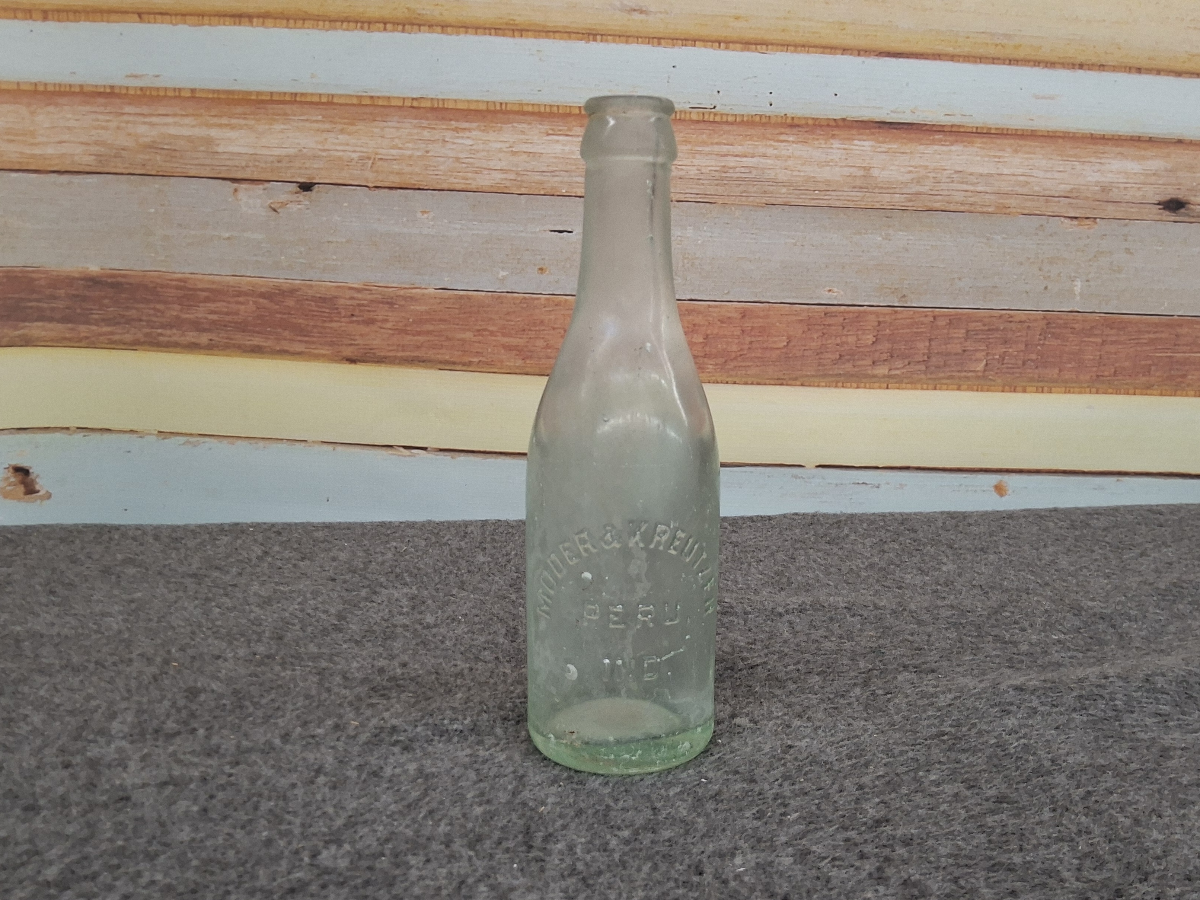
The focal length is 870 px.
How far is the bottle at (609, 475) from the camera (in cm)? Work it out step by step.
Endpoints: (622, 96), (622, 776)
Real size ~ 21.1 cm
Apparent size = 776 - 96 = 680 px
Distance from the camera = focal length * real size / apparent size = 870 * 21.1 / 680 = 27.0 cm
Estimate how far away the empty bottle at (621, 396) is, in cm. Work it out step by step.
Endpoints: (621, 97), (621, 773)
Real size ~ 21.0 cm
Apparent size = 773 - 97 = 676 px
Distance from the camera = focal length * real size / apparent size = 870 * 21.0 / 676 = 27.0 cm
